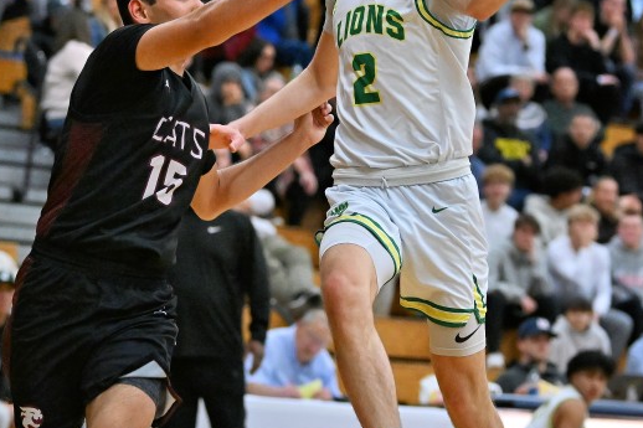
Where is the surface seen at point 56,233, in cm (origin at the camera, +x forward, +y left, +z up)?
(540, 76, -6)

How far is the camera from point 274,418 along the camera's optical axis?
41.6 ft

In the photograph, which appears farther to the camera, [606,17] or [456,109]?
[606,17]

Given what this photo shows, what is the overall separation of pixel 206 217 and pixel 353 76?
0.69m

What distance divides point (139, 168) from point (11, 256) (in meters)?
9.61

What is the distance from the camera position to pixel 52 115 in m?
15.8

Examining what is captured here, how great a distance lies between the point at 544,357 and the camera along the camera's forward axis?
1423 centimetres

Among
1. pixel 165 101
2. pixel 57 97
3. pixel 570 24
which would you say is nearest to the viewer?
pixel 165 101

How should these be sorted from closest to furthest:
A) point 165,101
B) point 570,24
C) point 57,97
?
1. point 165,101
2. point 57,97
3. point 570,24

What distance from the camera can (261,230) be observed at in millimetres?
15096

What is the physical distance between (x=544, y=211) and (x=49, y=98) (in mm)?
4457

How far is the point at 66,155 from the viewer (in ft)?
17.9

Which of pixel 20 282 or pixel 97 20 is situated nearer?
pixel 20 282

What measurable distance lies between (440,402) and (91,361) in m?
8.52

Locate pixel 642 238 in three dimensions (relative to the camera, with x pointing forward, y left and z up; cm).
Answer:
(1671, -289, -22)

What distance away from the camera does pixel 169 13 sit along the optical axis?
5627 millimetres

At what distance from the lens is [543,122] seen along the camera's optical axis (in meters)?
18.1

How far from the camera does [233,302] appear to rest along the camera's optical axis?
1103cm

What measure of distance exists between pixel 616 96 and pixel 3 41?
6.31 meters

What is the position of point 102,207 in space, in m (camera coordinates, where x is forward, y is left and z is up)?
(5.38, 0.63, 0.02)

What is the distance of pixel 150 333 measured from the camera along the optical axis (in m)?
5.34

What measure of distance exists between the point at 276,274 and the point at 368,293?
9.51 meters
